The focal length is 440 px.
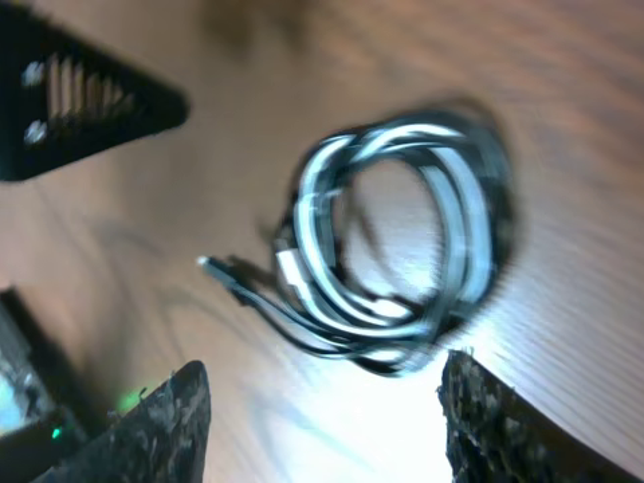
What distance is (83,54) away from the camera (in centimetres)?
16.5

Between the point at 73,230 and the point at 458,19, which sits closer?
the point at 458,19

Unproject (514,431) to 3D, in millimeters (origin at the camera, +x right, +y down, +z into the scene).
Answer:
(30, 29, 67)

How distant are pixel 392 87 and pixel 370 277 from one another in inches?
3.78

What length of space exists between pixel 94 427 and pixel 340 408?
28.8cm

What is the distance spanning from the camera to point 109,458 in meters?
0.061

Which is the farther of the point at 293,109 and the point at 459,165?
the point at 293,109

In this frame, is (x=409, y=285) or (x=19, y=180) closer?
(x=19, y=180)

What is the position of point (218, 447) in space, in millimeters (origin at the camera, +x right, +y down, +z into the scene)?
(-77, 152, 320)

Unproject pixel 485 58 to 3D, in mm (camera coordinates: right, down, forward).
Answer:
(70, -79, 188)

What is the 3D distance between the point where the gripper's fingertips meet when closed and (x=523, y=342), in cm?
13.3

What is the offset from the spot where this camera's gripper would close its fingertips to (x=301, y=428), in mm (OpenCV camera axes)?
(-11, 83, 177)

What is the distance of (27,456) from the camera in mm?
374

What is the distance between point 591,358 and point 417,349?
7.5 centimetres

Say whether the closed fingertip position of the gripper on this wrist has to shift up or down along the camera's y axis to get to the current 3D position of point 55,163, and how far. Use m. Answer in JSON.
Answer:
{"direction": "up", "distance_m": 0.066}

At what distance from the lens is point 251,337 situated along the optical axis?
0.287m

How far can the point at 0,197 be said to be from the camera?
49.6 centimetres

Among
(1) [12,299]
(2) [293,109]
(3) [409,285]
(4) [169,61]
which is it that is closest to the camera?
(3) [409,285]

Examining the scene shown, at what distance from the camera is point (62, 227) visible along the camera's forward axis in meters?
0.418

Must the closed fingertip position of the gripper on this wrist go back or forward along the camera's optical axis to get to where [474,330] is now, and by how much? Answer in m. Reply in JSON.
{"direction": "forward", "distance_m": 0.109}

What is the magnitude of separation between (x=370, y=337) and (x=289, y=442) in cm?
10.4

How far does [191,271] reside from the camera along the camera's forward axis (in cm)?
31.4

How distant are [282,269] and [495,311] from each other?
12.3 centimetres

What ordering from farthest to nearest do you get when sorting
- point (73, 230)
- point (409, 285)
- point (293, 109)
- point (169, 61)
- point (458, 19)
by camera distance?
point (73, 230)
point (169, 61)
point (293, 109)
point (409, 285)
point (458, 19)

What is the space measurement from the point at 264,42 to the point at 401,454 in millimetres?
244

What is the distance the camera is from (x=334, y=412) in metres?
0.255

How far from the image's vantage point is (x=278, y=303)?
0.884 feet
